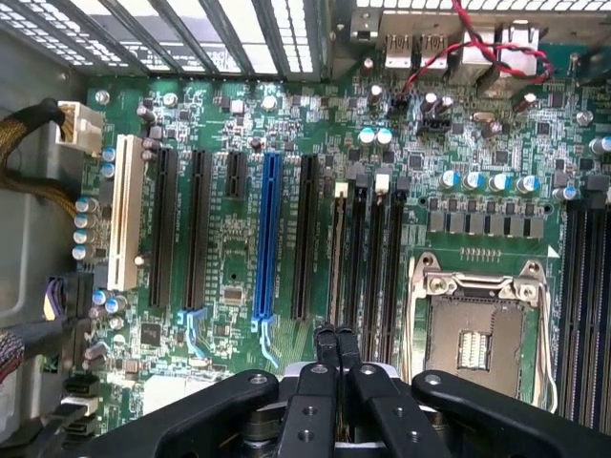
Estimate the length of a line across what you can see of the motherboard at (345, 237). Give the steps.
Real size: about 27.1 cm
Endpoints: (74, 251), (564, 226)
Apparent size = sqrt((564 - 74)^2 + (251 - 226)^2) = 491 px
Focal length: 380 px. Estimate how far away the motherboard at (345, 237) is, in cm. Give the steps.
Depth = focal length * real size / apparent size = 380 * 27.1 / 491 = 21.0 cm
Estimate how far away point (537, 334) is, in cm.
20.0
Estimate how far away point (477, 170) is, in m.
0.204
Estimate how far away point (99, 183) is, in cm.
21.6
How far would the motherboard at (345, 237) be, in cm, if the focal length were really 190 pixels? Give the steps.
Depth = focal length * real size / apparent size = 190 * 27.1 / 491 = 10.5 cm
